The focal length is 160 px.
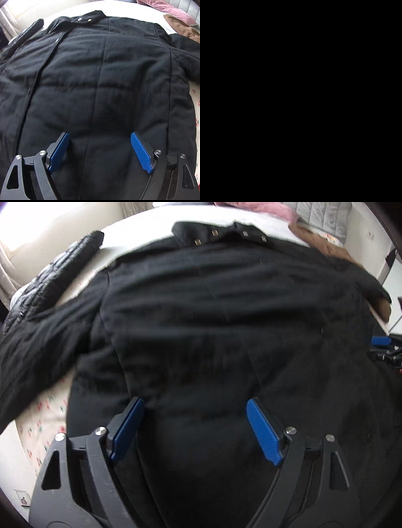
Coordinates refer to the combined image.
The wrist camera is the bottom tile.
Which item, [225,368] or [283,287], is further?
[283,287]

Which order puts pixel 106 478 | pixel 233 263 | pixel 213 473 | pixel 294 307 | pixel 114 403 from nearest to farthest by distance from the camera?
1. pixel 106 478
2. pixel 213 473
3. pixel 114 403
4. pixel 294 307
5. pixel 233 263

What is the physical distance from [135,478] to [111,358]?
0.106 metres

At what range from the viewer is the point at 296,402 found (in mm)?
112

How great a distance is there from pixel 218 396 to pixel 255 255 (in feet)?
0.837

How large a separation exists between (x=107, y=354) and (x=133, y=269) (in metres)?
0.151

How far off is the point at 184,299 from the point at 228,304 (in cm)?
4.5

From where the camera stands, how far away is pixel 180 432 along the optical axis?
0.107m

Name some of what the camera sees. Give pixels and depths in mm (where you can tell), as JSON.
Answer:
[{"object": "large black padded jacket", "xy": [213, 307], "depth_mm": 149}, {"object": "black quilted coat", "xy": [54, 277]}]

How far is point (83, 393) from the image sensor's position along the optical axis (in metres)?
0.121

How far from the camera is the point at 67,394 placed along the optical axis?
0.418 ft

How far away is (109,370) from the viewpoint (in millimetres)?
125

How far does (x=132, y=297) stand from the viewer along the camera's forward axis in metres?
0.155

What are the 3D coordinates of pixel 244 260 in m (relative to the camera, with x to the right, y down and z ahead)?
(0.081, -0.162, 0.204)

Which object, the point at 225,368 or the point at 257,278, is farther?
the point at 257,278

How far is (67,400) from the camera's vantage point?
12.4 cm

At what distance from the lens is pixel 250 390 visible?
0.116 m

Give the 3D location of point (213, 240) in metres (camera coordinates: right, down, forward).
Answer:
(0.037, -0.238, 0.236)
